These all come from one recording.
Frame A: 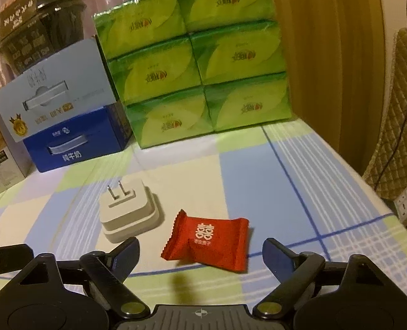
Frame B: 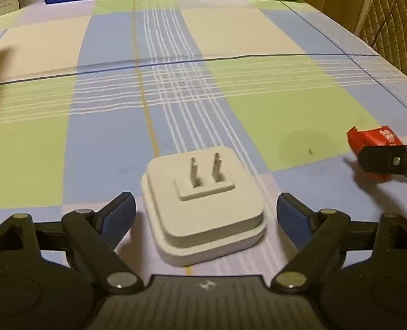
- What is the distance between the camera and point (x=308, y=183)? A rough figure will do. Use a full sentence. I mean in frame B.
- Looking through the camera, point (x=308, y=183) is about 20 cm away.
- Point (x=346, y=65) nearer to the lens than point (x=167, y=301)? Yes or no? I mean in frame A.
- No
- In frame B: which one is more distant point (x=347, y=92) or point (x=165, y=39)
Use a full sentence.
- Of point (x=347, y=92) and point (x=165, y=39), the camera is farther from point (x=165, y=39).
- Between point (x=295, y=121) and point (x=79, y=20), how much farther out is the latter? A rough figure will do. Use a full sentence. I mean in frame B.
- The difference in camera distance, point (x=79, y=20) minus point (x=295, y=121), is 12 cm.
